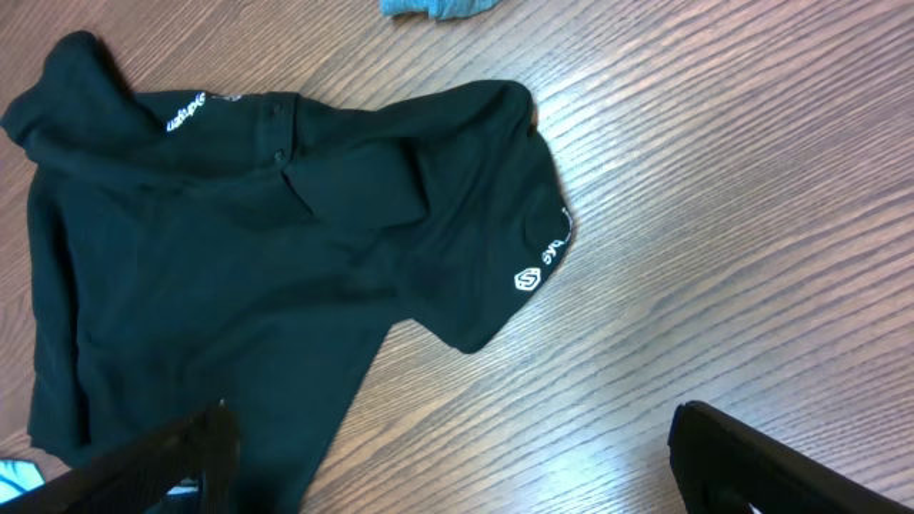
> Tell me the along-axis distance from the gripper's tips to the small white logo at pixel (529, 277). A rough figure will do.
210 millimeters
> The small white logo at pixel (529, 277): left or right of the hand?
right
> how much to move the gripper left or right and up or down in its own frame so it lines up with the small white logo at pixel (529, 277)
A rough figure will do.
51 millimeters to the right, 74 millimeters down
